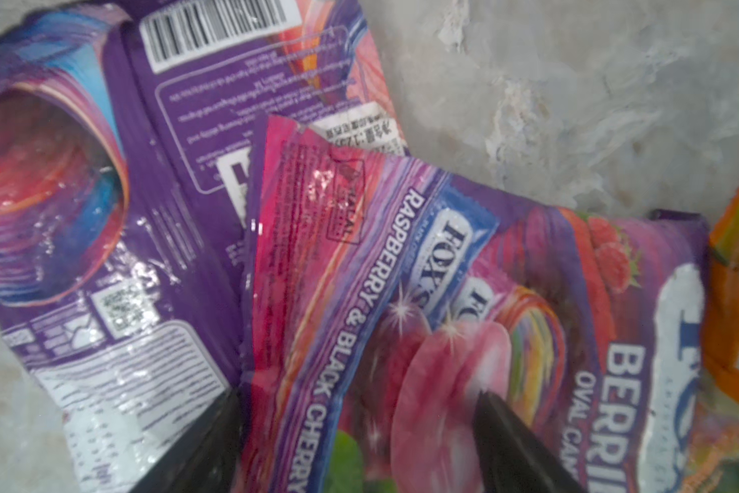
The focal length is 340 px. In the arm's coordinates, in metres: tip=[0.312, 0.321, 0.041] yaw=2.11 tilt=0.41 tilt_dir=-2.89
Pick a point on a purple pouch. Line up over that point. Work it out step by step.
Purple pouch: at (74, 177)
Spot straight below the gripper: (365, 411)
Error right in the picture ≈ -0.070 m
Error up in the picture ≈ 0.060 m
Picture right, in the arm's axes = (cos(yaw), sin(yaw)) = (cos(2.11), sin(2.11)) = (-0.513, 0.858)
Picture up, in the arm's axes = (-sin(yaw), cos(yaw)) = (-0.858, -0.513)
Move = error right · picture right + error up · picture up = -0.070 · (-0.513, 0.858) + 0.060 · (-0.858, -0.513) = (-0.016, -0.091) m
Goal = tip + move = (0.312, 0.321) + (-0.016, -0.091) = (0.296, 0.230) m
Distance to move = √((-0.016)² + (-0.091)²) = 0.092 m
Lined up before moving (within 0.02 m)? 0.092 ≥ 0.02, so no
